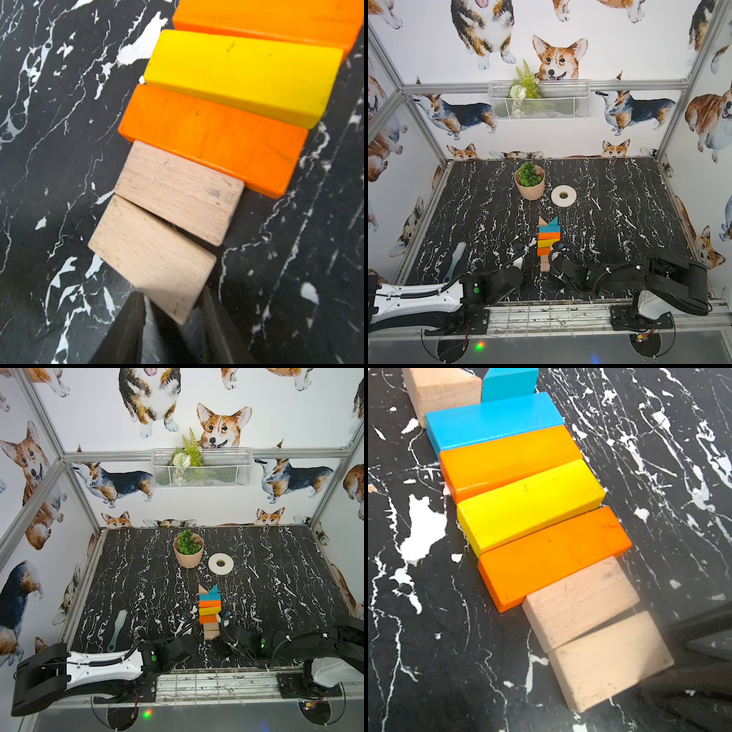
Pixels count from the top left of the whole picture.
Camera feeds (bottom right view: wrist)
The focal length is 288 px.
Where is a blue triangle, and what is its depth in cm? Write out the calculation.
Pixel: (512, 376)
Endpoints: (488, 370), (537, 370)
Size in the image = 537 - 488 = 49 px
Real size: about 3.3 cm
Distance from the camera = focal length * real size / size in the image = 288 * 3.3 / 49 = 19.4 cm
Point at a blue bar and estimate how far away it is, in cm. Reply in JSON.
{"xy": [496, 420], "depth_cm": 18.7}
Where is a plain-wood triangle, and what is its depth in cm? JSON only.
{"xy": [438, 382], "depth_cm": 17.0}
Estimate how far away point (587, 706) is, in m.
0.137
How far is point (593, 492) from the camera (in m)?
0.182
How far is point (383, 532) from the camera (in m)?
0.161
